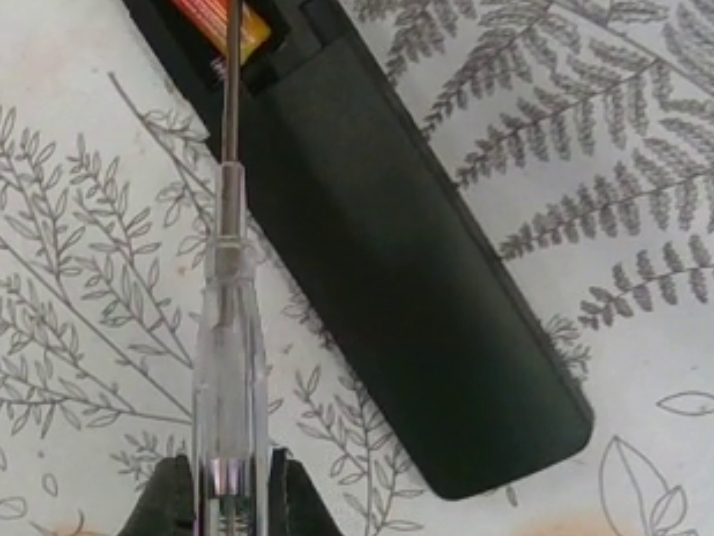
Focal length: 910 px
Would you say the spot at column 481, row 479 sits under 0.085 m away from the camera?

no

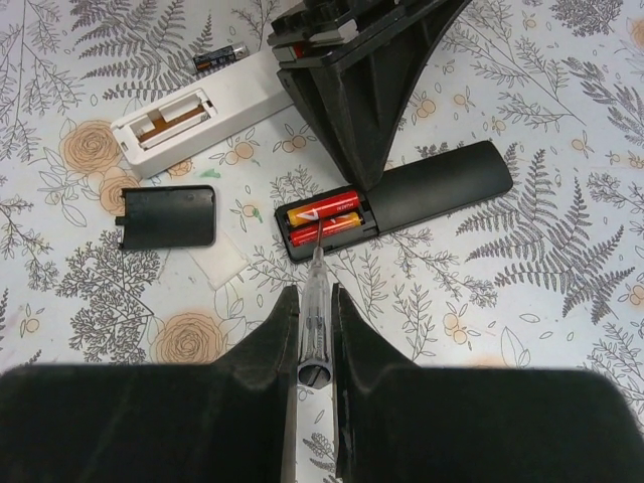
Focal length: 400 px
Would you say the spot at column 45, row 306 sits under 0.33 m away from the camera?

yes

